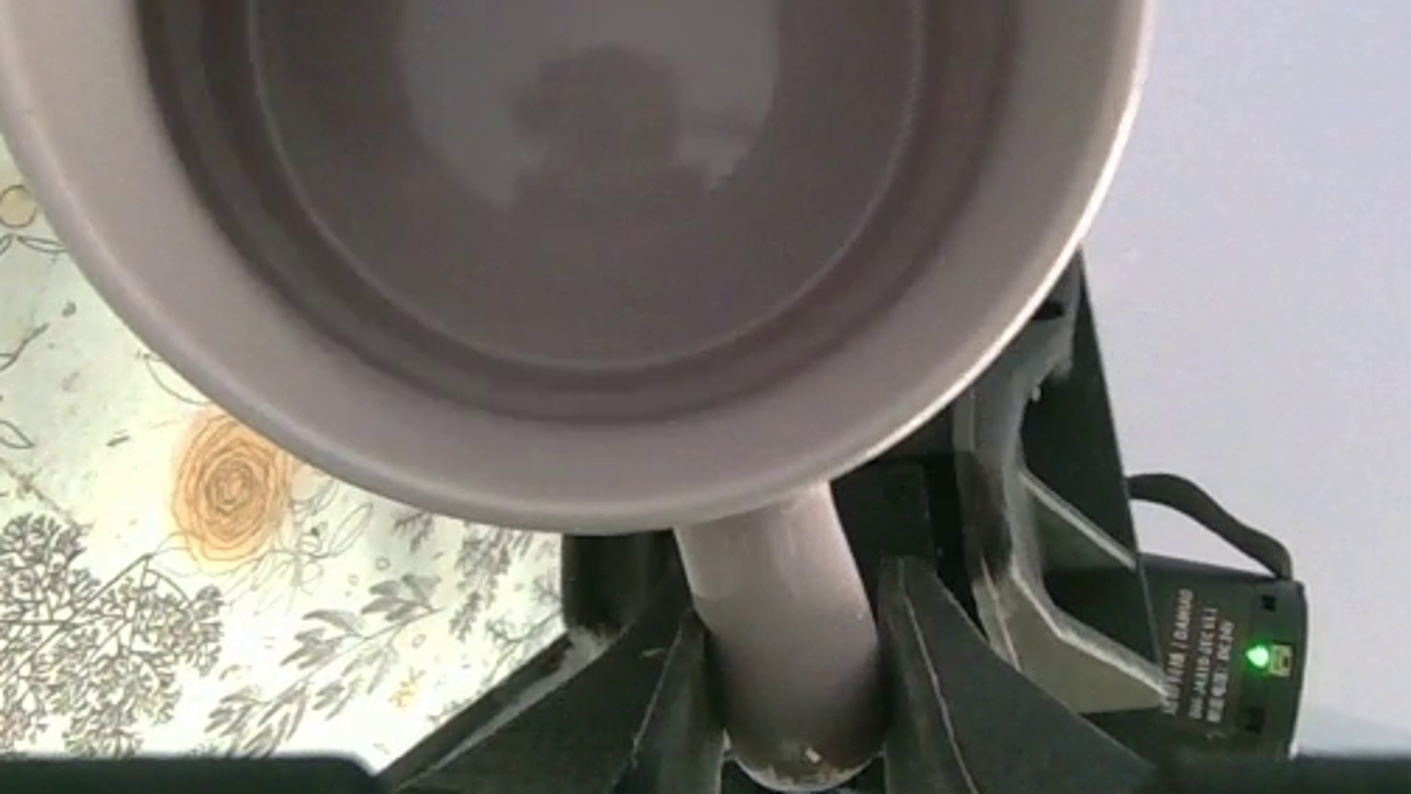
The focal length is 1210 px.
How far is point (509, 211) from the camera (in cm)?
13.1
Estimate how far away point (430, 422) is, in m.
0.102
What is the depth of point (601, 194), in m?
0.133
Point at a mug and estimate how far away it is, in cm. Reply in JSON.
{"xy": [562, 54], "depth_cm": 13.1}
